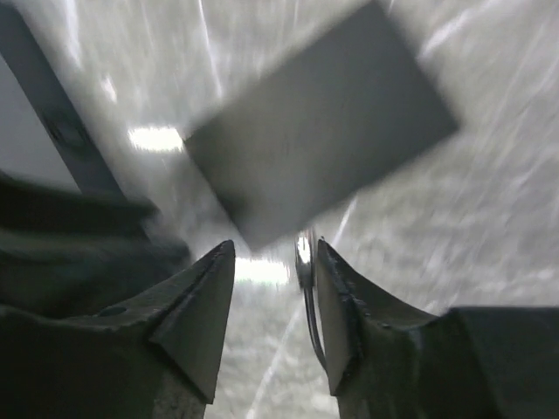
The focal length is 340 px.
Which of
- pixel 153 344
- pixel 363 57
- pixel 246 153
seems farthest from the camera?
pixel 246 153

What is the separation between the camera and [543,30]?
212 millimetres

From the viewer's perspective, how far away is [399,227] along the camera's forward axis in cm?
24.3

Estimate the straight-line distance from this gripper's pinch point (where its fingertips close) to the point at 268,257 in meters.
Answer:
0.117

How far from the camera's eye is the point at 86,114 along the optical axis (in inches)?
10.95

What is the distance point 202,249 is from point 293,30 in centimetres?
17.6

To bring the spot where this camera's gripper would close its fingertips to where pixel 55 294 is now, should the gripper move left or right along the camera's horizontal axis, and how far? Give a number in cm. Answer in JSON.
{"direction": "left", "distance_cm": 8.7}

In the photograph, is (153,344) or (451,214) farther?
(451,214)

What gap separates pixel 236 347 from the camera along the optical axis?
10.96 inches

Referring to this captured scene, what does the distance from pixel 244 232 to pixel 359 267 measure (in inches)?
3.46

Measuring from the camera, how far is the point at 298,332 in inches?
10.50

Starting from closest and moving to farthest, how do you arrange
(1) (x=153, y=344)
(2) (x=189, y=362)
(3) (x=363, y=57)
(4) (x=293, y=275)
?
1. (1) (x=153, y=344)
2. (2) (x=189, y=362)
3. (3) (x=363, y=57)
4. (4) (x=293, y=275)

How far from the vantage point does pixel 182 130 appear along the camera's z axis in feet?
0.866

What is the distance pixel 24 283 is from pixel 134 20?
218 millimetres

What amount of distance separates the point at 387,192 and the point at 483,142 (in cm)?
7.0

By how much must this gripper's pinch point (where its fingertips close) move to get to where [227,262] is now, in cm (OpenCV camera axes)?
(-1.7, 0.2, -1.9)

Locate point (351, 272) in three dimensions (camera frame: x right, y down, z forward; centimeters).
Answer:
(2.0, 2.0, 10.6)

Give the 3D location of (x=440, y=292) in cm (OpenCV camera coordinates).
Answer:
(11.0, 6.0, 24.3)

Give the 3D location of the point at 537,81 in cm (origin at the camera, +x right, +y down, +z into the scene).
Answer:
(16.0, -8.0, 21.6)

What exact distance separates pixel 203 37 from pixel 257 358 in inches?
9.90

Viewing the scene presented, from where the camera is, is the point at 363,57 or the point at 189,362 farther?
the point at 363,57

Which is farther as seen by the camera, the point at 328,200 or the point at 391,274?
the point at 391,274

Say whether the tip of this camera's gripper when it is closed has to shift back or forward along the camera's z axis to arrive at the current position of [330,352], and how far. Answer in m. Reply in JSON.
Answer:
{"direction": "back", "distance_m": 0.050}

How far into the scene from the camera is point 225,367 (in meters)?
0.282

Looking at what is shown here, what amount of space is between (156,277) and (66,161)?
0.133m

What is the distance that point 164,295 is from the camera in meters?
0.087

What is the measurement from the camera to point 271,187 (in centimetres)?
23.1
